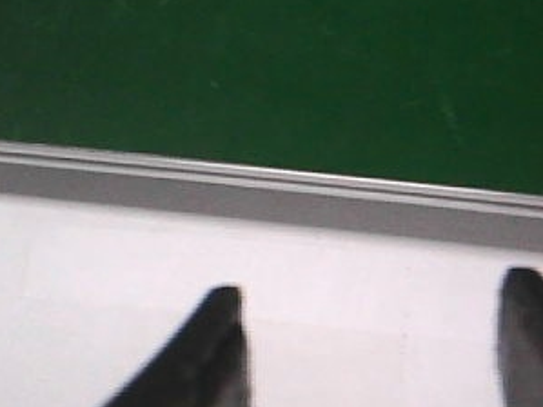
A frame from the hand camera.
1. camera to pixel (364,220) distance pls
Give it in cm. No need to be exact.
34 cm
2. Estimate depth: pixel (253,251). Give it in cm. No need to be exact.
35 cm
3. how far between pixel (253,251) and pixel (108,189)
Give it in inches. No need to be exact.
3 in
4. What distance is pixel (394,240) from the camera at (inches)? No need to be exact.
13 in
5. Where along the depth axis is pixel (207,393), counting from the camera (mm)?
92 mm
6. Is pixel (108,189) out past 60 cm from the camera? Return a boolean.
false
